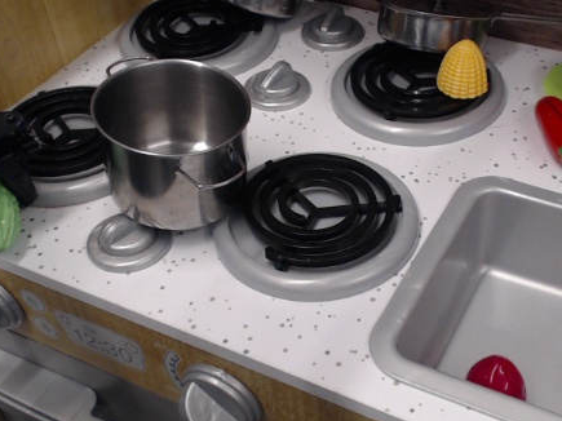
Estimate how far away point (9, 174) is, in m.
0.488
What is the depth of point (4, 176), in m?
0.487
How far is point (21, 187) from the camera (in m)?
0.502
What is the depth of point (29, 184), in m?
0.503
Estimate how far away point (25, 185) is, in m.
0.501
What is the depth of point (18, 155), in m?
0.491
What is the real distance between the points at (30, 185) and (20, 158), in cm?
2.0
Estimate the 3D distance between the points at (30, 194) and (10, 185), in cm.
1.7
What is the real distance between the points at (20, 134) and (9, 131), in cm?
1.1
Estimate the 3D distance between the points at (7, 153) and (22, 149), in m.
0.010
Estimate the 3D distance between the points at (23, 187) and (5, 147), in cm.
3.2
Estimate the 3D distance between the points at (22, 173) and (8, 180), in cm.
1.0
